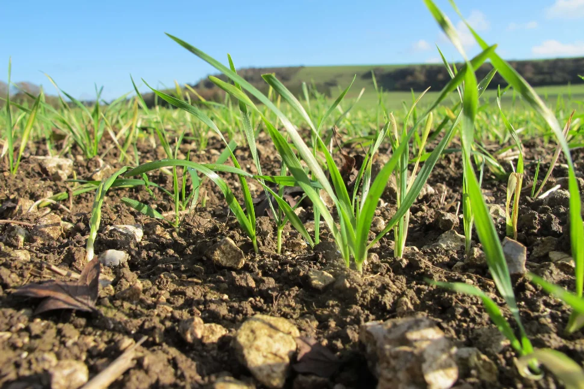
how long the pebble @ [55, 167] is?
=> close to 44 millimeters
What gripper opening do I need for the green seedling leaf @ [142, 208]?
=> Probably around 6 millimeters.
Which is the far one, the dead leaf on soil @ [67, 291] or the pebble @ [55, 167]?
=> The pebble lies farther out.
